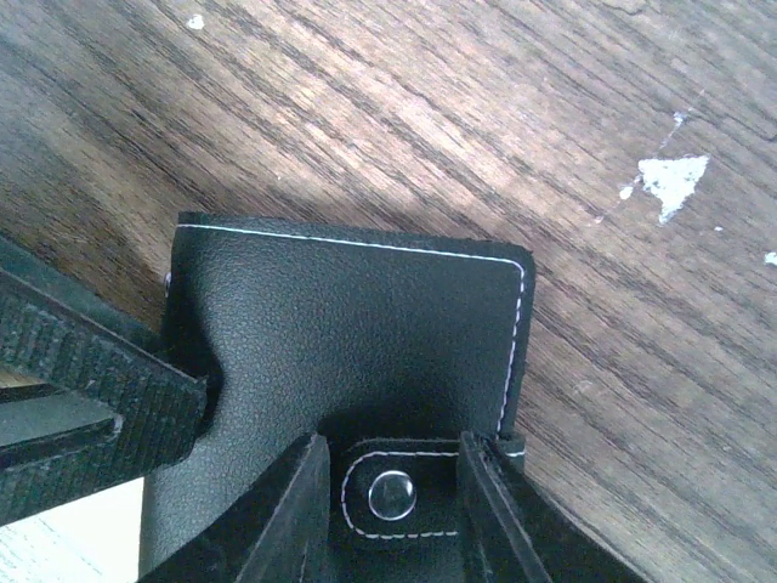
- If a gradient fades the image to black at its bottom edge, which of the white scuff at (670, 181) or the round metal snap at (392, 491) would be dimmed more?
[a] the round metal snap [b] the white scuff
- a
- If pixel rows were numbered from the bottom of the photo upward, which of the round metal snap or the white scuff would sit on a higher-numbered row?
[a] the white scuff [b] the round metal snap
- a
- Does the white scuff sit sideways between the round metal snap and the image's left edge?
[a] no [b] yes
- a
- From the camera's view, which way, right or left, would the gripper need to slide to meet the white scuff?
[a] right [b] left
- a
